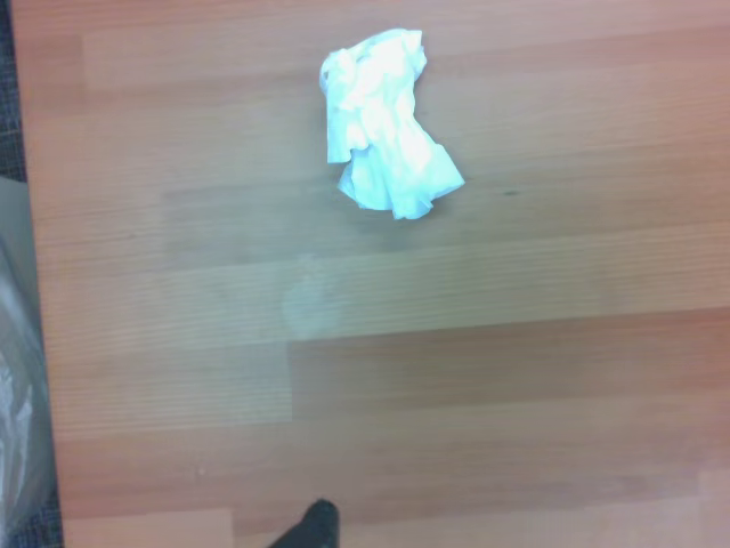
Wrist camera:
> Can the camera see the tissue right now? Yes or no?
yes
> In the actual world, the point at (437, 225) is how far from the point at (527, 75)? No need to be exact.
9 centimeters
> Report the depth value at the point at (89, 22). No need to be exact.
36 centimeters
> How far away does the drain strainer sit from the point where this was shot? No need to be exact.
not in the image
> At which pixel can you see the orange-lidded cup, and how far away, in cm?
no orange-lidded cup in this image
